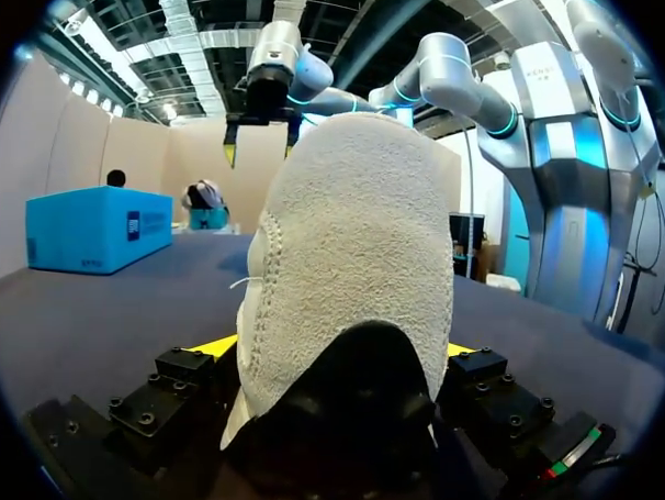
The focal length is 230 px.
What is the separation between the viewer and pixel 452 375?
69mm

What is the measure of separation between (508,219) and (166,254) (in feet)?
8.74

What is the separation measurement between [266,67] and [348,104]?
0.35 meters

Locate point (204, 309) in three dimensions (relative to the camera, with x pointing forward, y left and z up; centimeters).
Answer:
(20.6, 13.0, -6.0)

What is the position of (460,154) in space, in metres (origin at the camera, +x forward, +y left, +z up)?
(2.936, -1.944, 1.454)

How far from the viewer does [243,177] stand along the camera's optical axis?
216.7cm

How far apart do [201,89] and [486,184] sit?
223.38 inches

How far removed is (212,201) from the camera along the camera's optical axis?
162.1cm

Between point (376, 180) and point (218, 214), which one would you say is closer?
point (376, 180)

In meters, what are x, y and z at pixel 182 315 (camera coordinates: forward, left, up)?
(0.182, 0.143, -0.063)

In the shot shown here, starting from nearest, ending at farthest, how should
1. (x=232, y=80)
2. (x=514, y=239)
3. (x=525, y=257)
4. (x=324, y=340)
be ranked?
(x=324, y=340)
(x=525, y=257)
(x=514, y=239)
(x=232, y=80)

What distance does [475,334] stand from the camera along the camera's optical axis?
0.18m

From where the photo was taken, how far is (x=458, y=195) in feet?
9.16

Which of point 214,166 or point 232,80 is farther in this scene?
point 232,80

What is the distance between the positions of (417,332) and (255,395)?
0.04 meters

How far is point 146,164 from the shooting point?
1750 millimetres

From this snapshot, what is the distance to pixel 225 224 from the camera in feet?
6.07

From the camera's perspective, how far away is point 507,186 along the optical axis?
1877 millimetres

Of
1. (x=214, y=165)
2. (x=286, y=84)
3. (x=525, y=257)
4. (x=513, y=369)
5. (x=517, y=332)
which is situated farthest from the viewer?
(x=214, y=165)

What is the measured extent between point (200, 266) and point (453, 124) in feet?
13.96

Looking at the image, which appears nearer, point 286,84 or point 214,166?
point 286,84

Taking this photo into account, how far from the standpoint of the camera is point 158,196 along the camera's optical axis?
44.3 cm

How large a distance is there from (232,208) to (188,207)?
0.60 meters
